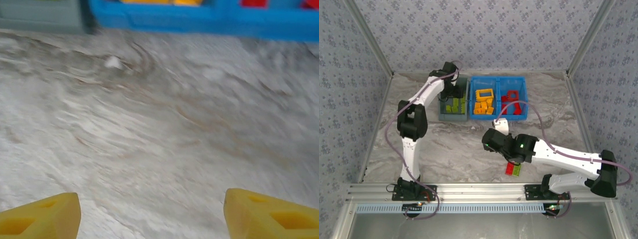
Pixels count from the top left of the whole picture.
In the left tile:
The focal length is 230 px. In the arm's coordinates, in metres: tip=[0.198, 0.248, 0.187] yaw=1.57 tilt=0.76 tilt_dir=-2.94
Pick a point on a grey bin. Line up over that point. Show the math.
Grey bin: pixel (27, 4)
Spot straight below the gripper: (179, 191)
Error right in the picture ~ -0.173 m
Error up in the picture ~ 0.225 m
Picture right, in the arm's axes = (cos(yaw), sin(yaw)) = (cos(1.57), sin(1.57)) = (0.001, 1.000)
Picture up, in the arm's axes = (-sin(yaw), cos(yaw)) = (-1.000, 0.001)
Move = error right * picture right + error up * picture up = -0.173 * (0.001, 1.000) + 0.225 * (-1.000, 0.001) = (-0.225, -0.173) m
Goal = tip + move = (0.198, 0.248) + (-0.225, -0.173) = (-0.027, 0.075) m
Length of the move = sqrt((-0.225)**2 + (-0.173)**2) = 0.284 m
Already lined up (within 0.02 m)? 0.284 >= 0.02, so no
